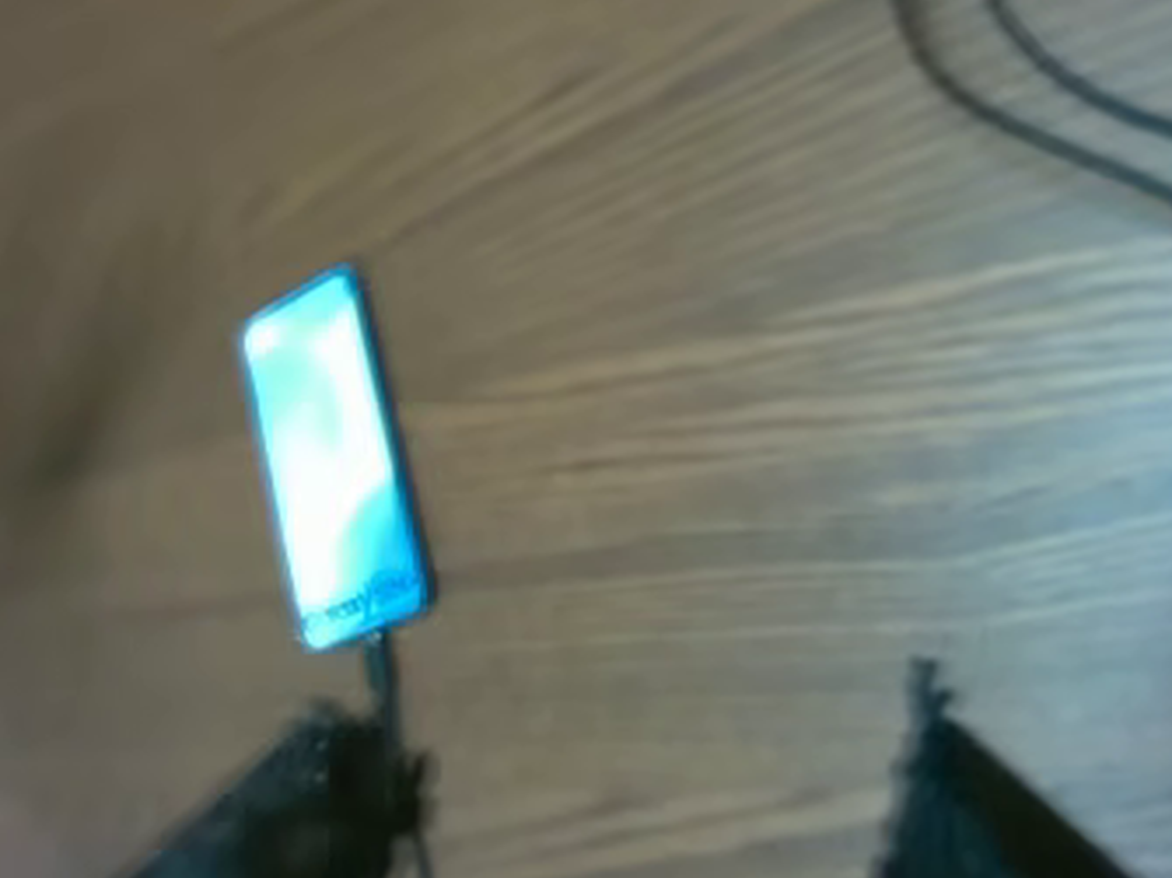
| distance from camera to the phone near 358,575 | 0.487 meters. |
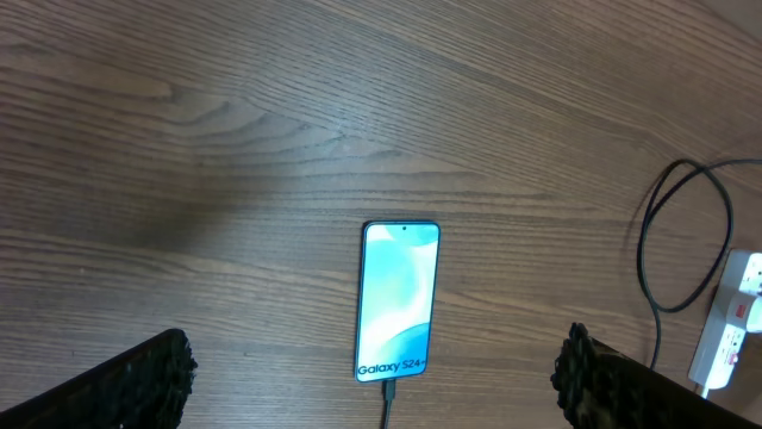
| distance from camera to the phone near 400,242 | 0.356 meters. |
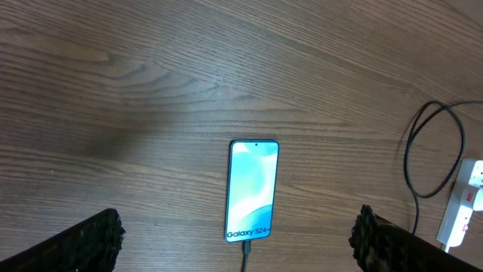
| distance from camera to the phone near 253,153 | 0.356 meters. |
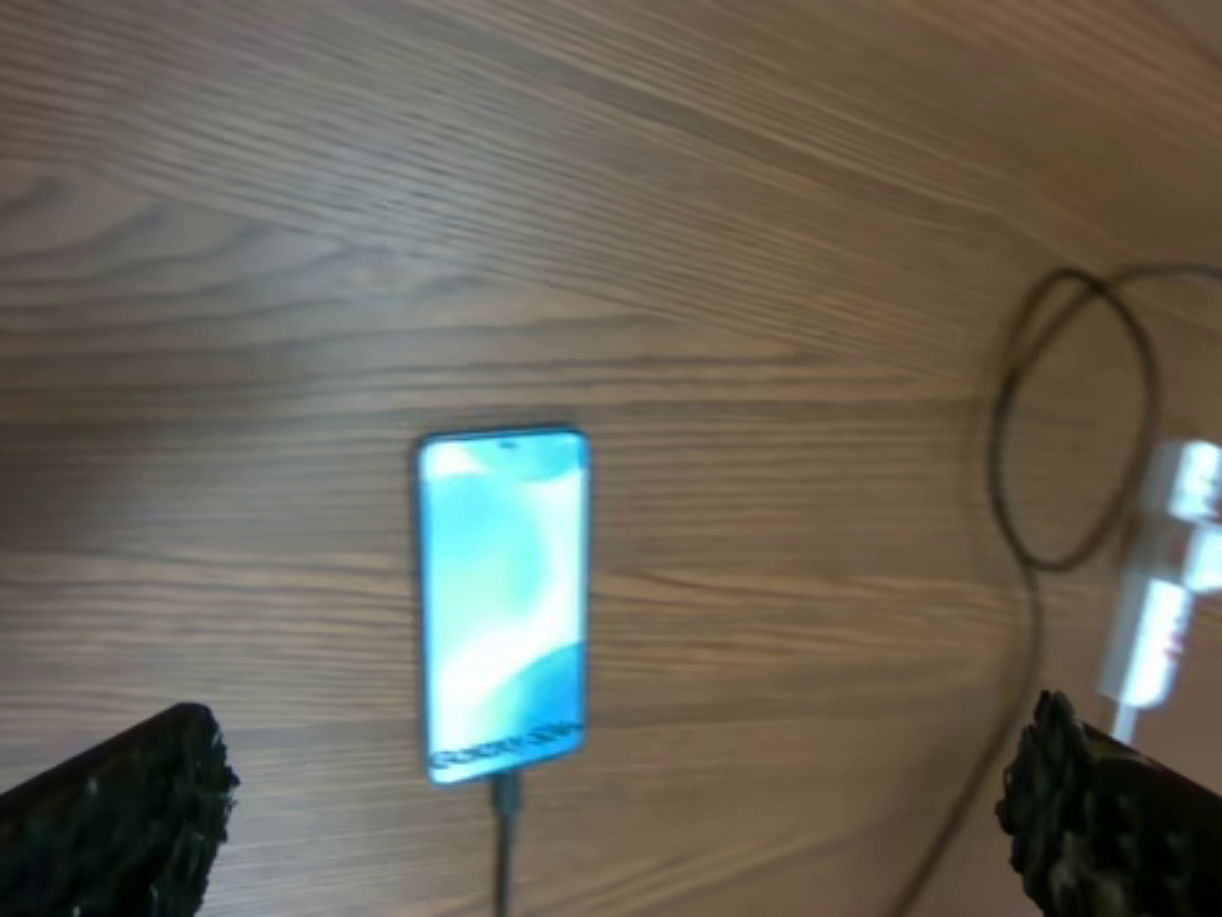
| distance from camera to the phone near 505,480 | 0.351 meters. |
